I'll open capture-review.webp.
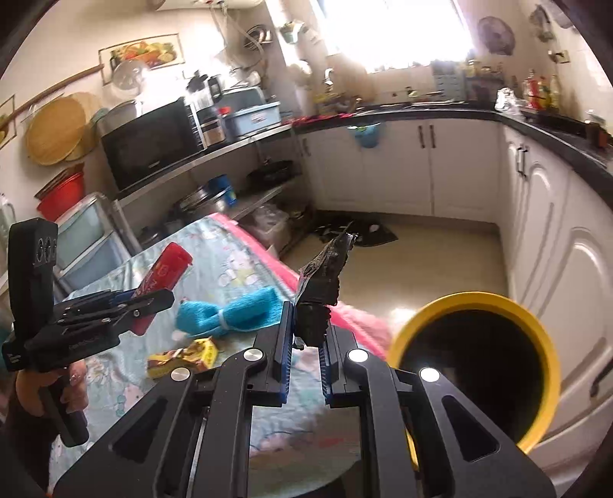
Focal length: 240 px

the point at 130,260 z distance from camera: 67 cm.
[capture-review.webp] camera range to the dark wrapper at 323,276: 10 cm.
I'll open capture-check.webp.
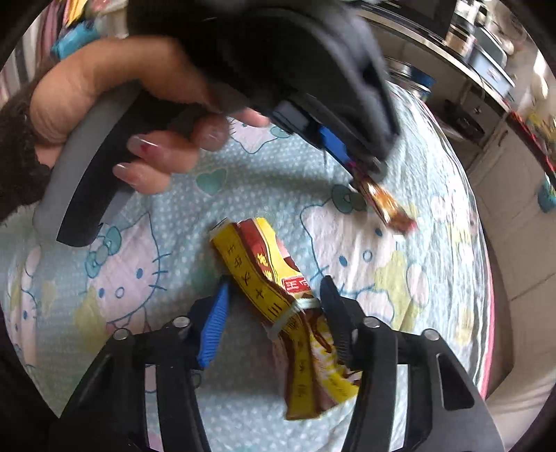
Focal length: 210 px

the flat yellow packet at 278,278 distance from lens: 11 cm.
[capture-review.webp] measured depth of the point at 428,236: 128 cm.
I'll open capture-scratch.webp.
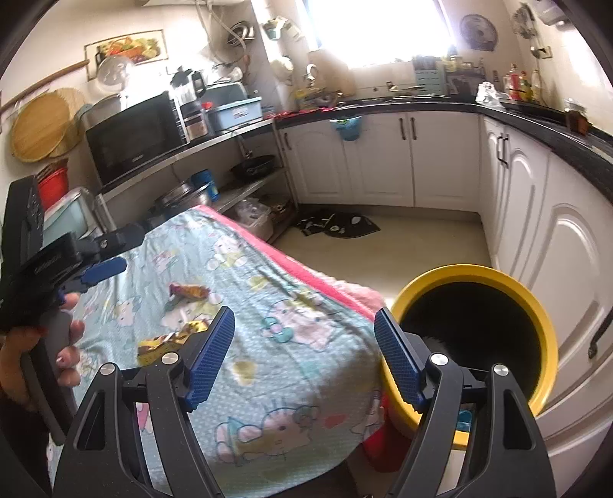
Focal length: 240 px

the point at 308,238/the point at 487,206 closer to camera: The point at 487,206.
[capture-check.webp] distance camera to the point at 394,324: 12 cm.
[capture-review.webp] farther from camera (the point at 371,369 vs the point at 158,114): The point at 158,114.
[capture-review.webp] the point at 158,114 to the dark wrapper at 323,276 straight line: 100 cm.
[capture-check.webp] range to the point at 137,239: 13 cm.
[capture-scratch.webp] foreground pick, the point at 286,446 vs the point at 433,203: The point at 286,446.
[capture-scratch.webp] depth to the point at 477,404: 5 cm.
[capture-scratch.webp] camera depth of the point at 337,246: 137 cm.
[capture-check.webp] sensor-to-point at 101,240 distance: 13 cm.
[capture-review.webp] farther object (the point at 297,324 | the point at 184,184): The point at 184,184.
